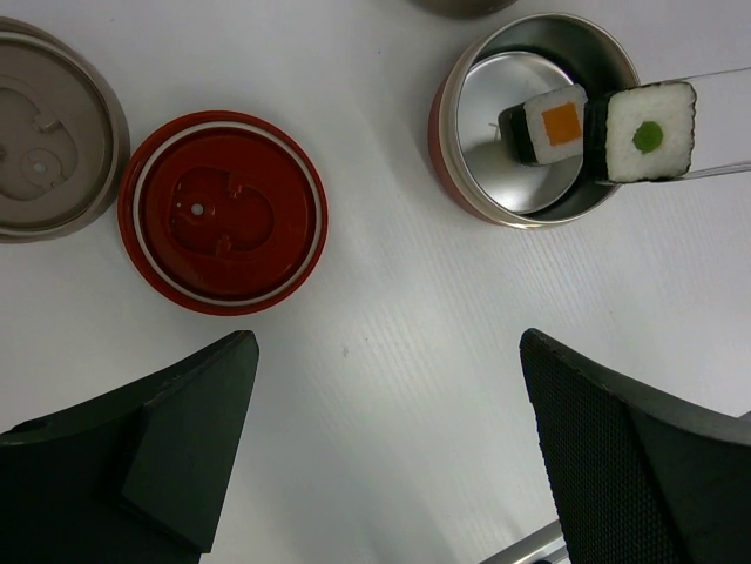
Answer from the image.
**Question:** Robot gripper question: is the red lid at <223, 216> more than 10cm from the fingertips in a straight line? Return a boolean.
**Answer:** true

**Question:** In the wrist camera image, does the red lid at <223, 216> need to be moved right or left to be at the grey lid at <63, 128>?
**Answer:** left

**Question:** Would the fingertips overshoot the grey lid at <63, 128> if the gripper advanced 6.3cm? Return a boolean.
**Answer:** false

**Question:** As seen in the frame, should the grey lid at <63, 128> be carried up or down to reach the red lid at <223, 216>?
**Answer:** down

